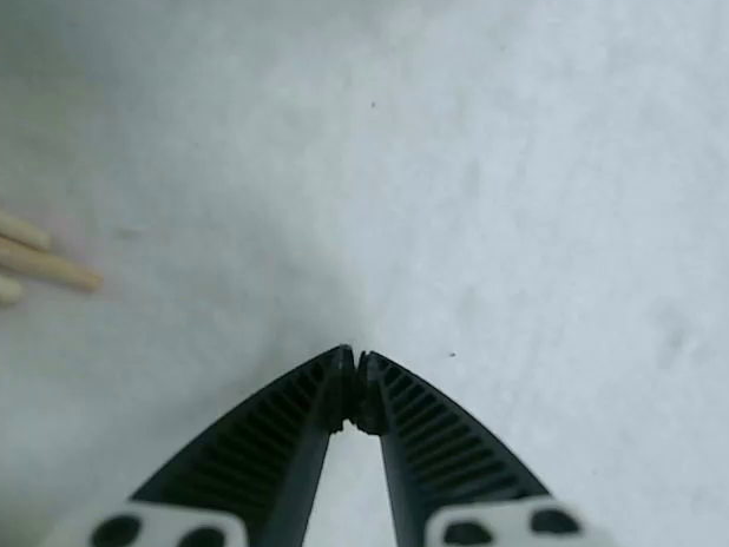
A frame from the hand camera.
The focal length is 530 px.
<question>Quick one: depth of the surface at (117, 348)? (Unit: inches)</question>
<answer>Approximately 4.9in.</answer>
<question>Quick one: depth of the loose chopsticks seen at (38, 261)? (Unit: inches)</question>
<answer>Approximately 4.6in.</answer>
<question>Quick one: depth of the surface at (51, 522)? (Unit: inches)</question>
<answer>Approximately 4.9in.</answer>
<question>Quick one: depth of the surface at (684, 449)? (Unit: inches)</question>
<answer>Approximately 6.2in.</answer>
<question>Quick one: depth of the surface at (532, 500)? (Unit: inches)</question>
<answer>Approximately 3.2in.</answer>
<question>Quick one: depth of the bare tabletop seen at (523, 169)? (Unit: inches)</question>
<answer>Approximately 5.3in.</answer>
